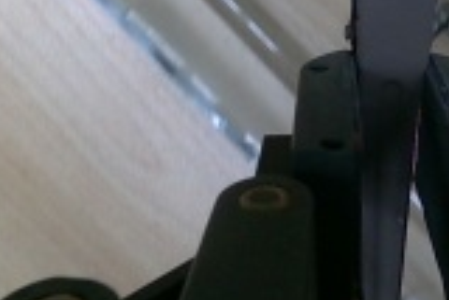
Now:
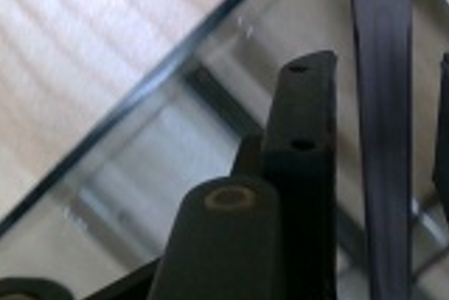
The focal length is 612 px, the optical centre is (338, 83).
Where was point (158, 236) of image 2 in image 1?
out of view
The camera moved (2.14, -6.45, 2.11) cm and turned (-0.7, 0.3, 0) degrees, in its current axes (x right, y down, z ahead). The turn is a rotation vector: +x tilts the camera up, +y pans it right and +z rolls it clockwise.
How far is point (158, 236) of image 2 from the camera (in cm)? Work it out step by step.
Match in image 1: out of view, so can't triangulate
Depth ≈ 15.1 cm
